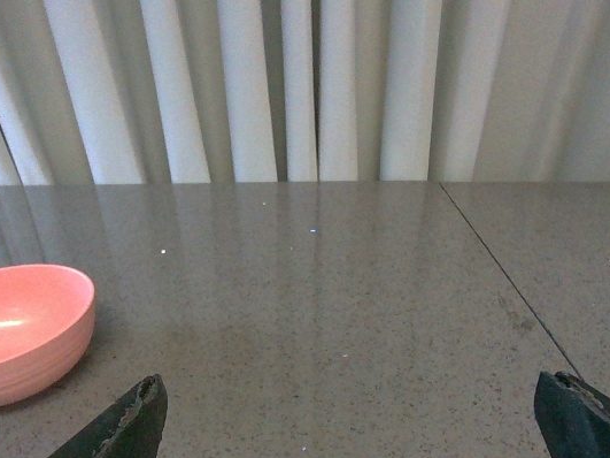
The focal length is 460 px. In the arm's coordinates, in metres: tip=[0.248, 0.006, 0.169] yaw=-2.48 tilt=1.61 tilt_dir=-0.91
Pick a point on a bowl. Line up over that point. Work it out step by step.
Bowl: at (2, 334)
Where the gripper would land: below the picture
Offset right in the picture ≈ -0.241 m
Offset up in the picture ≈ 0.210 m
Picture right, in the arm's axes = (cos(yaw), sin(yaw)) = (cos(-2.48), sin(-2.48)) = (-0.789, -0.614)
Picture up, in the arm's axes = (-sin(yaw), cos(yaw)) = (0.614, -0.789)
Move = offset right × picture right + offset up × picture up = -0.241 × (-0.789, -0.614) + 0.210 × (0.614, -0.789) = (0.319, -0.018) m
Goal = tip + move = (0.248, 0.006) + (0.319, -0.018) = (0.567, -0.012) m
Length of the move = √(0.319² + (-0.018)²) = 0.320 m
Lined up before moving (within 0.02 m)? 0.320 ≥ 0.02, so no
